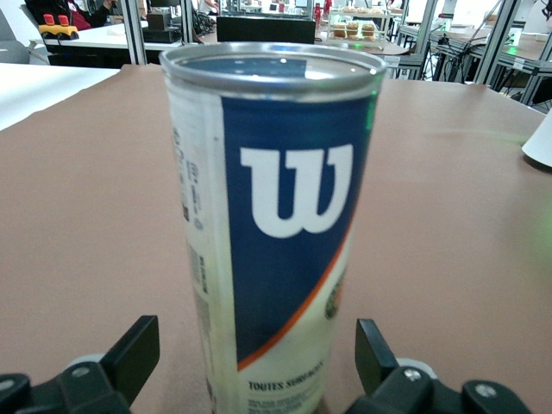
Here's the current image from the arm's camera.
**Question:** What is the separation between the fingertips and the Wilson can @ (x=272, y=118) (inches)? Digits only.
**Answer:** 4.4

